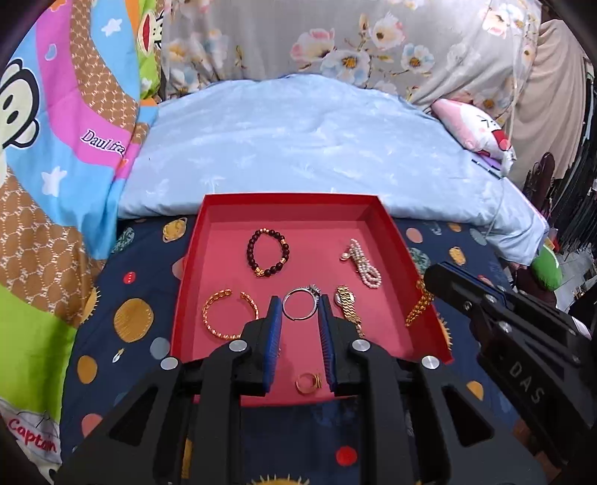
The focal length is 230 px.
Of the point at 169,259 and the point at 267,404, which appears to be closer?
the point at 267,404

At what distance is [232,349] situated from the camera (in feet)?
0.24

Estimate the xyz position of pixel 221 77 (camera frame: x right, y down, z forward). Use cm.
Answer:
(-34.2, -72.7, 77.8)

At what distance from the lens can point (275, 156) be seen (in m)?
0.39

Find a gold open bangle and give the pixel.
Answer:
[228,313]

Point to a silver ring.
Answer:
(300, 303)

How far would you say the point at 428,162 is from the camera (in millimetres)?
489

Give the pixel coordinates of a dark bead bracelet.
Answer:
[266,253]

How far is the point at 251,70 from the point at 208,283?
0.96 meters

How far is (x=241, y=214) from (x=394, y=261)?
20.9 centimetres

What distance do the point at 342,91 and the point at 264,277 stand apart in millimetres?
890

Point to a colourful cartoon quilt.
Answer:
(56,187)

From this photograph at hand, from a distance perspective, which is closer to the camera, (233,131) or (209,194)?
(209,194)

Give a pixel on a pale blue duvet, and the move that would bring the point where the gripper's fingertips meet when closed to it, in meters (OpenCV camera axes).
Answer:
(299, 149), offset (0.001, -0.211, 0.284)

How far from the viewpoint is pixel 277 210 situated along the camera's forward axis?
0.31 m

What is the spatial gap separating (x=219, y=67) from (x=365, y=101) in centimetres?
64.4

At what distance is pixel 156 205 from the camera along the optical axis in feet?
0.93

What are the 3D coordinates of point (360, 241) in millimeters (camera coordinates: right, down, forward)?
(87, 0, 313)

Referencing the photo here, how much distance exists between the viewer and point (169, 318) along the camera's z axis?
8.27 inches

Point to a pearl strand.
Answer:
(362, 269)

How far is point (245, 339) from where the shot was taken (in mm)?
84

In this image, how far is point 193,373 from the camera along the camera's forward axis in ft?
0.22

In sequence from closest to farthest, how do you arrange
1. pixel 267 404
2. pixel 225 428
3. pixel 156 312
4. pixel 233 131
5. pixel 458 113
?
pixel 225 428 → pixel 267 404 → pixel 156 312 → pixel 233 131 → pixel 458 113
